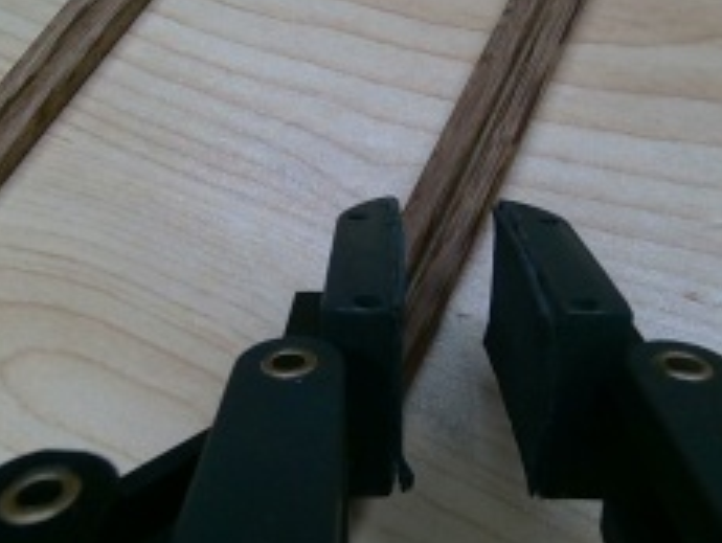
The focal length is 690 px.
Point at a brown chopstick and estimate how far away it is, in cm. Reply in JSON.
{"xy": [488, 136], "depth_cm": 13.7}
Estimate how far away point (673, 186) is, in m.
0.131
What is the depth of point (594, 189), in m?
0.131
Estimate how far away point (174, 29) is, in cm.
15.6
